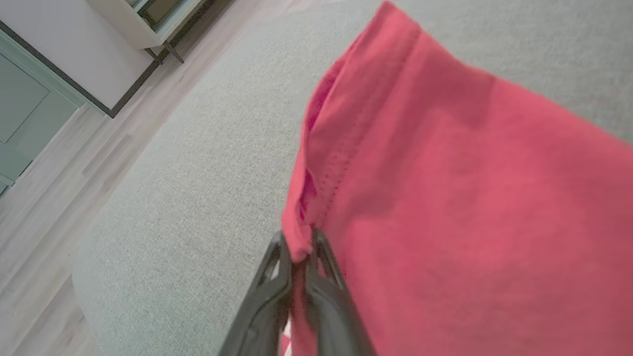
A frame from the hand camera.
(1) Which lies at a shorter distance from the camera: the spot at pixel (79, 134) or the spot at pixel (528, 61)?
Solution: The spot at pixel (528, 61)
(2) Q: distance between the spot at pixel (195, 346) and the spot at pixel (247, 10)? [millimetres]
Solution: Around 1846 mm
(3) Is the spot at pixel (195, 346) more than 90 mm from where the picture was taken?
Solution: Yes
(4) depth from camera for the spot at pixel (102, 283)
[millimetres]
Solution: Around 310 mm
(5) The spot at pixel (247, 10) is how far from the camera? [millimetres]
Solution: Around 1723 mm
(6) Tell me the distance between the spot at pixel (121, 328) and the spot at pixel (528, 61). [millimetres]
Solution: Around 359 mm
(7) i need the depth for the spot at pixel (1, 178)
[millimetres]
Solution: Around 2259 mm
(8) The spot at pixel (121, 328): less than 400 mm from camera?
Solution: Yes
